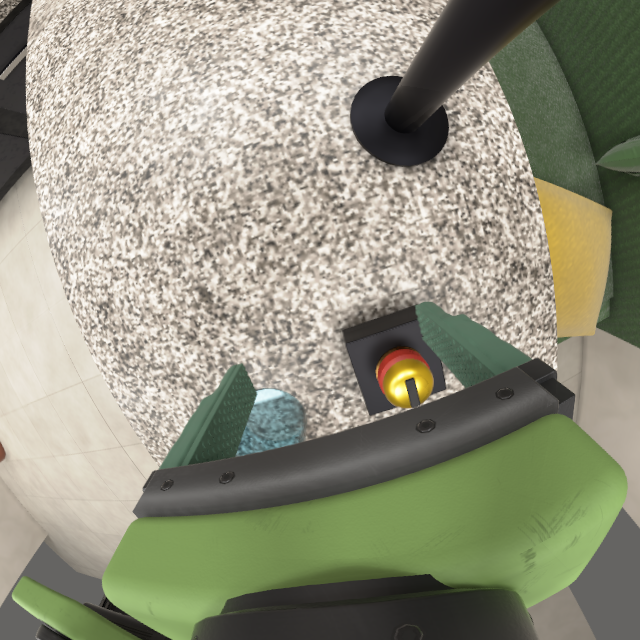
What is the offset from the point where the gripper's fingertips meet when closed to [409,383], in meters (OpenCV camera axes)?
(0.077, 0.040, 0.091)

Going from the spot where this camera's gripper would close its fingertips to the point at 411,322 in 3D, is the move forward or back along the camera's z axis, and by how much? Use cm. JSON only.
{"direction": "forward", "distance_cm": 13.2}

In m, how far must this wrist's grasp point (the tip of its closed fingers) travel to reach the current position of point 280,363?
0.211

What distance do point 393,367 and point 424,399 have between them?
0.154 feet

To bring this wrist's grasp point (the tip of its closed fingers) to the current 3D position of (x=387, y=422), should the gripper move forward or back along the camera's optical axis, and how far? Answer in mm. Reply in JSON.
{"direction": "back", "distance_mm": 115}

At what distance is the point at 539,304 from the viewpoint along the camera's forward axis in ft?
1.184

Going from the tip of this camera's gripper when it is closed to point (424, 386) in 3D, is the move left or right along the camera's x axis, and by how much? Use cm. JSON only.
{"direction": "right", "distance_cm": 9.4}

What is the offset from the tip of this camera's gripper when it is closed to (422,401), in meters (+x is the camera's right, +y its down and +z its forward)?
(0.095, 0.062, 0.104)

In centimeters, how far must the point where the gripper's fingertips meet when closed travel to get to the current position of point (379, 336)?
14.7

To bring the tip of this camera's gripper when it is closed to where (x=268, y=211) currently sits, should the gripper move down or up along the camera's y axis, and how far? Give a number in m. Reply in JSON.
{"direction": "up", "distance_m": 0.144}

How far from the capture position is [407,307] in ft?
1.191

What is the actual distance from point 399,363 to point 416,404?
4.5cm

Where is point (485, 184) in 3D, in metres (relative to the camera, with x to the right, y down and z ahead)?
(0.207, -0.170, 0.317)

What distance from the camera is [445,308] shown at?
36.3cm

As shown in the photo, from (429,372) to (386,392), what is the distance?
47 mm

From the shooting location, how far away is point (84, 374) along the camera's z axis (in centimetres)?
144.6

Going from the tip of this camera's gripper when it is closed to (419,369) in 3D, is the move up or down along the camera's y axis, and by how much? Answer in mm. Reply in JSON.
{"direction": "down", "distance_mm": 28}

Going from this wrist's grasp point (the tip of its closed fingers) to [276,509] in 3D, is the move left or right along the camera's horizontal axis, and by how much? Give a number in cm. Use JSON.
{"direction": "left", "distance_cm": 1.7}

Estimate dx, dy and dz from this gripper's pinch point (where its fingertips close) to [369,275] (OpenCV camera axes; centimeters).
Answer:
(5.0, -7.2, 16.8)

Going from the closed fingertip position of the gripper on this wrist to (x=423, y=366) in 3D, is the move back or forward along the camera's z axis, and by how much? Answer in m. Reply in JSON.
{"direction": "forward", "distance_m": 0.100}
